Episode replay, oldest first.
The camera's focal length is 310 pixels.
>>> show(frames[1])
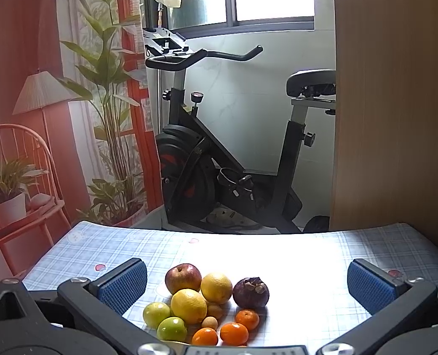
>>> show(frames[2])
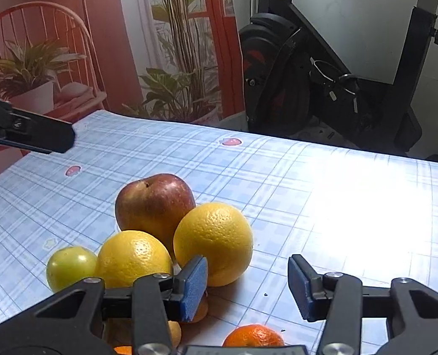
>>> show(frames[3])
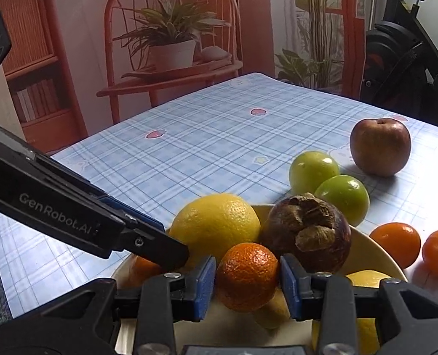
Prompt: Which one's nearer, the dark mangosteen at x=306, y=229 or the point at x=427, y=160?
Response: the dark mangosteen at x=306, y=229

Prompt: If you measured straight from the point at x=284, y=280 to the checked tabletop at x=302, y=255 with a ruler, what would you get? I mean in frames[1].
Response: 0.087 m

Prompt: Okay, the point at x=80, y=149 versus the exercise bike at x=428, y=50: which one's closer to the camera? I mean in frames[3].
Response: the point at x=80, y=149

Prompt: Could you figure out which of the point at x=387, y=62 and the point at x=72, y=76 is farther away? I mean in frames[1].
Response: the point at x=72, y=76

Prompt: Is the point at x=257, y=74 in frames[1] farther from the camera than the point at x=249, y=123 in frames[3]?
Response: yes

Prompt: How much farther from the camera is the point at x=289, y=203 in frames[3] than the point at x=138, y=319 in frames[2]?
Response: 0.121 m

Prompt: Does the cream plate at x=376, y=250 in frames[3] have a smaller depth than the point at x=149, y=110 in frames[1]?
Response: yes

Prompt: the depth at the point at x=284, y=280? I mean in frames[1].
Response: 0.562 m

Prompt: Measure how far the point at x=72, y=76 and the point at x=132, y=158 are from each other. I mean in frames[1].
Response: 0.450 m

